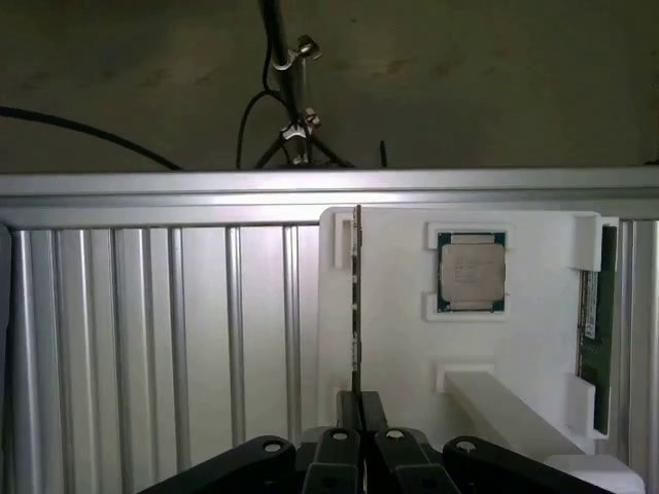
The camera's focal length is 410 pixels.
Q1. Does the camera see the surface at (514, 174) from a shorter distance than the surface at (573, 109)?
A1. yep

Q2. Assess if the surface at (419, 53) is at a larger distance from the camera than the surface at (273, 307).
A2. yep

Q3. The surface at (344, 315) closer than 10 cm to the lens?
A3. nope

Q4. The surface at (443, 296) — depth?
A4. 26 cm

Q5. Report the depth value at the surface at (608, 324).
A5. 25 cm

